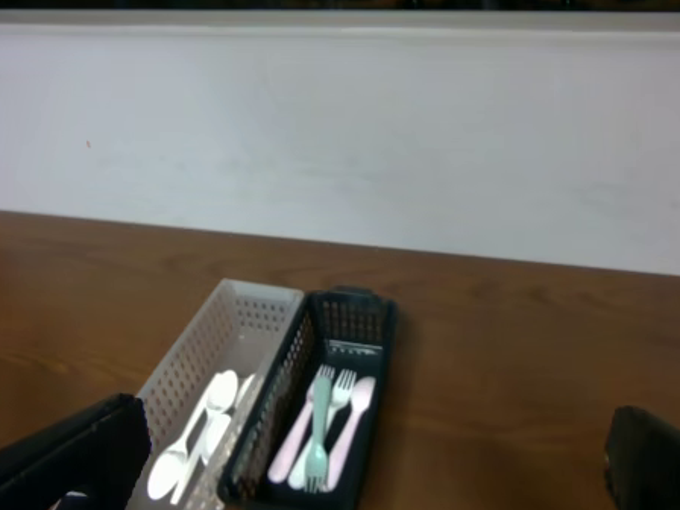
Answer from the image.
Question: Could you estimate how far the spot at pixel <541, 286> is from the camera?
(a) 76.2cm (b) 237.0cm (c) 134.4cm (d) 417.8cm
Answer: (a) 76.2cm

Question: How distant is the spot at pixel <629, 122> from the spot at pixel <541, 286>?
(a) 14.6cm (b) 27.1cm
Answer: (b) 27.1cm

Question: Compute the depth of the spot at pixel <242, 497> in camera coordinates.
(a) 50.4cm (b) 10.7cm (c) 109.7cm (d) 23.2cm
Answer: (a) 50.4cm

Question: So how far away from us is the spot at pixel <629, 122> in this picture?
(a) 32.5cm (b) 121.5cm (c) 16.8cm (d) 62.8cm
Answer: (d) 62.8cm

